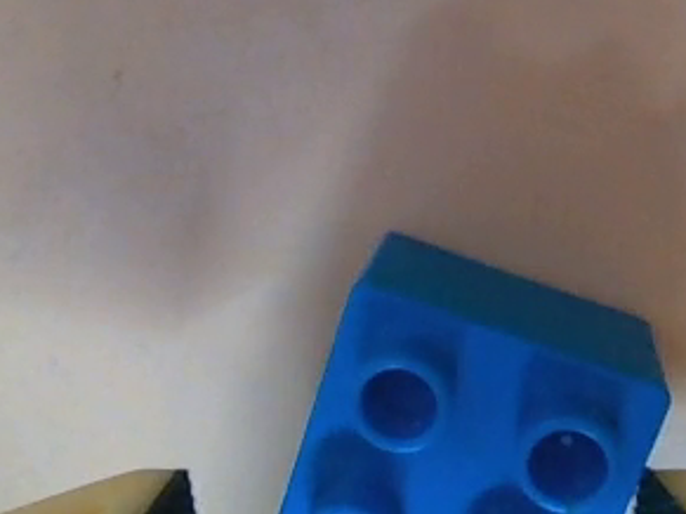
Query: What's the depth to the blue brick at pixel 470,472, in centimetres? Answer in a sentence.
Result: The blue brick at pixel 470,472 lies at roughly 9.2 cm from the camera.
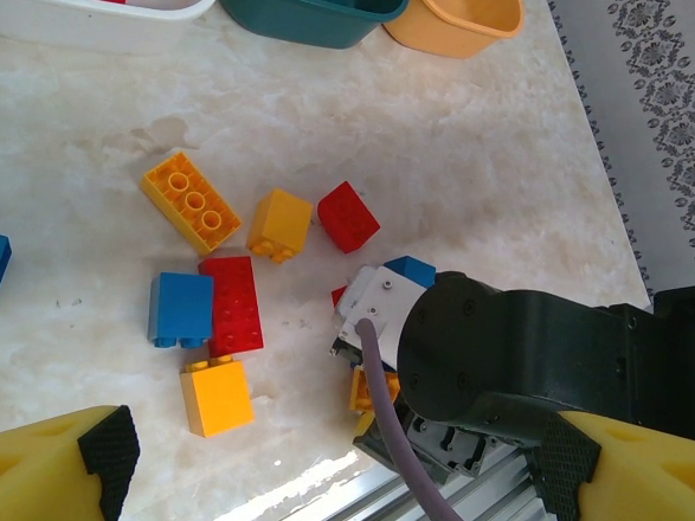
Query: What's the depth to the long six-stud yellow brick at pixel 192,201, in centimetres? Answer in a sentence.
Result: The long six-stud yellow brick at pixel 192,201 lies at roughly 30.9 cm from the camera.
